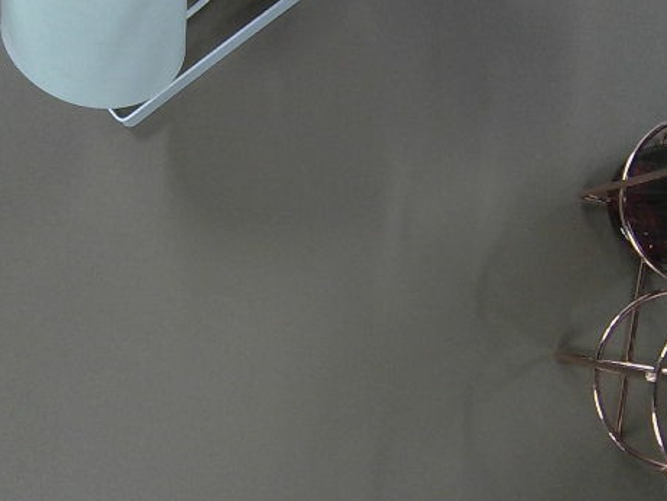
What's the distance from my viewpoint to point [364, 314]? In camera coordinates, point [364, 314] has a depth of 14.9 inches.
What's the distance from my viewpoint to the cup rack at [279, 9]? In camera coordinates, the cup rack at [279, 9] has a depth of 15.0 inches.
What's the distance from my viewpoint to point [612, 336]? In camera coordinates, point [612, 336] has a depth of 14.9 inches.
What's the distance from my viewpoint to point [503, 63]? In camera coordinates, point [503, 63] has a depth of 15.1 inches.
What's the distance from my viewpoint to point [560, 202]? In camera coordinates, point [560, 202] has a depth of 15.0 inches.
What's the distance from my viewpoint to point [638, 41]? In camera coordinates, point [638, 41] has a depth of 15.2 inches.
